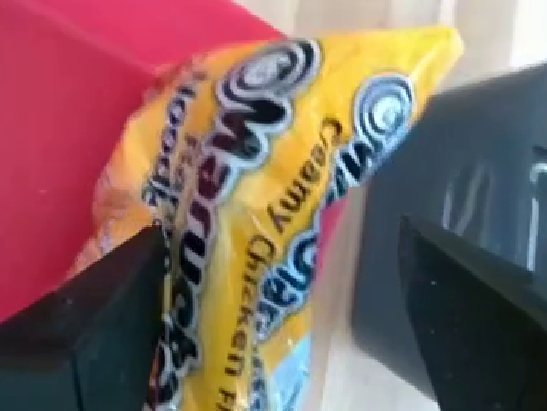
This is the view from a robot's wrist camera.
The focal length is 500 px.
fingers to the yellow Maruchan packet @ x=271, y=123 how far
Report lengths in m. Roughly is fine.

0.03 m

